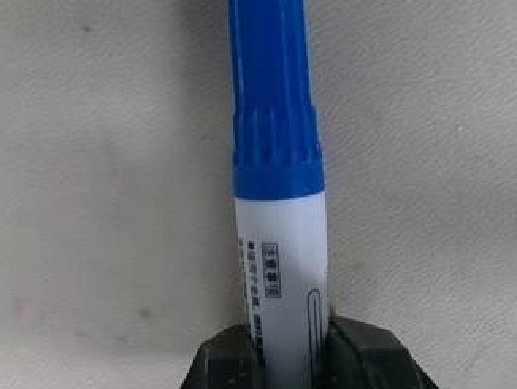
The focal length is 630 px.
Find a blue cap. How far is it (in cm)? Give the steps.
Location: (276, 156)
Edge pixels: (233, 77), (307, 75)
Apparent span = sqrt((307 - 233)^2 + (77 - 75)^2) = 74 px
Actual span ≈ 1.0 cm
Depth = focal length * actual span / apparent span = 630 * 1.0 / 74 = 8.5 cm
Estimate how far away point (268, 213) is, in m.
0.087
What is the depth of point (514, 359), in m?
0.110
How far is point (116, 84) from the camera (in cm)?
9.7
